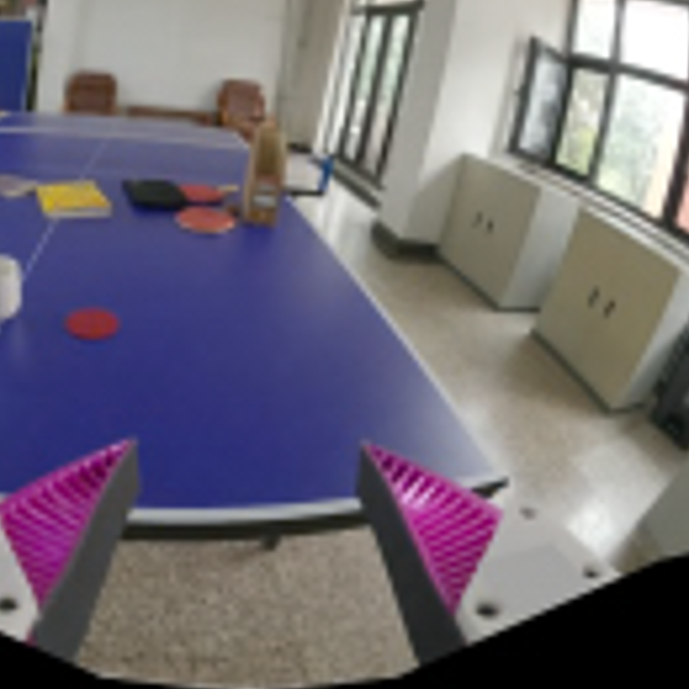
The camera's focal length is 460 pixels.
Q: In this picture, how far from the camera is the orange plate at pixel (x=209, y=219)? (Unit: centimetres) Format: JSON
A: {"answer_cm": 121.5}
